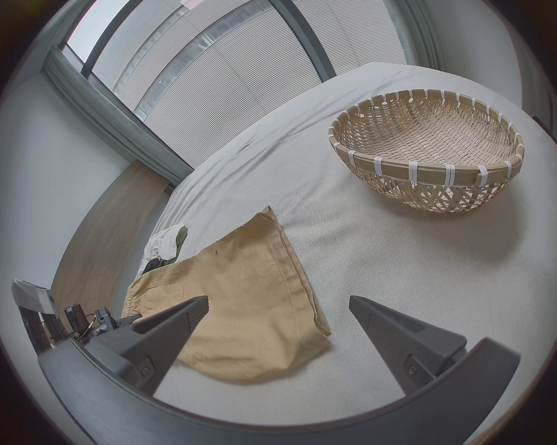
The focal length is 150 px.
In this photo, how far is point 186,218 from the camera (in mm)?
571

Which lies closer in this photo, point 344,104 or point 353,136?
point 353,136

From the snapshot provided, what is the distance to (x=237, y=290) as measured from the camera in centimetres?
23.1

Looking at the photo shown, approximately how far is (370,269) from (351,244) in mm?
38

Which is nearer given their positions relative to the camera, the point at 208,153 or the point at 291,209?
the point at 291,209

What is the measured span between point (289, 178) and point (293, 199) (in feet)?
0.24

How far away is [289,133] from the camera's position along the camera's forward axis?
0.45m

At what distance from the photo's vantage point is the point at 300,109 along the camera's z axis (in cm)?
57.1

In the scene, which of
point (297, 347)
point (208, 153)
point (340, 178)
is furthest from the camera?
point (208, 153)

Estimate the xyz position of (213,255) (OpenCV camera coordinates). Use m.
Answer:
(-0.133, 0.068, 0.294)

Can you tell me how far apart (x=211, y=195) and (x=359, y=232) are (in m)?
0.51

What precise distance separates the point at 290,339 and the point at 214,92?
1394 mm

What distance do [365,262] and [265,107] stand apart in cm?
125.1

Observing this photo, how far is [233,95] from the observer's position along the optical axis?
0.89 m

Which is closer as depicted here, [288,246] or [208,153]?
[288,246]

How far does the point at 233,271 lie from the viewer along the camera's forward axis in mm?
257

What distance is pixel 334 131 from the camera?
0.632ft

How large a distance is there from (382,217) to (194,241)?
0.47 meters

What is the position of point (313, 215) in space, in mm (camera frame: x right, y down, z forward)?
(54, -12, 230)

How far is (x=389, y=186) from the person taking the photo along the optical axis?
0.398ft

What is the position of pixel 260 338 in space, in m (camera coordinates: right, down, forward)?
(-0.024, 0.151, 0.166)

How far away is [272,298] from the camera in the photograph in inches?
7.65

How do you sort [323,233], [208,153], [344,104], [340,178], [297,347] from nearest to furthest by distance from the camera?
[297,347]
[323,233]
[340,178]
[344,104]
[208,153]
